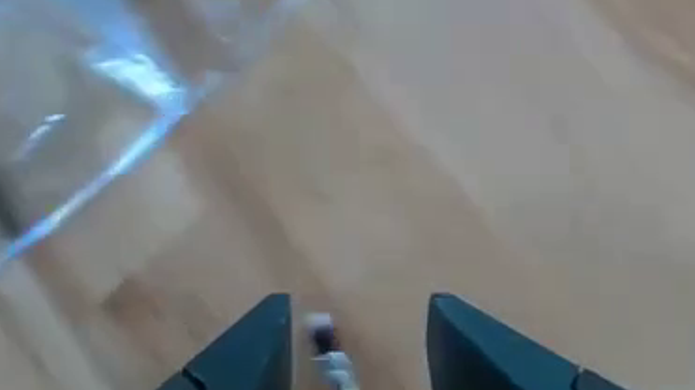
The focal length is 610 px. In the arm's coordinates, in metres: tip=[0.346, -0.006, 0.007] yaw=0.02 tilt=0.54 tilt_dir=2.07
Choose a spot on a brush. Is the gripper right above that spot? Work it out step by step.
Brush: at (334, 362)
Where the gripper would land: (384, 312)
Gap right in the image ≈ -0.010 m
Gap up in the image ≈ -0.011 m
Image right, in the arm's axes = (cos(yaw), sin(yaw)) = (cos(0.02), sin(0.02)) = (1.000, 0.020)
Image up, in the arm's axes = (-sin(yaw), cos(yaw)) = (-0.020, 1.000)
Move = gap right · image right + gap up · image up = -0.010 · (1.000, 0.020) + (-0.011) · (-0.020, 1.000) = (-0.010, -0.011) m
Target = tip + move = (0.346, -0.006) + (-0.010, -0.011) = (0.336, -0.017) m
Length of the move = √((-0.010)² + (-0.011)²) = 0.015 m
Lined up (within 0.02 m)? 0.015 < 0.02, so yes
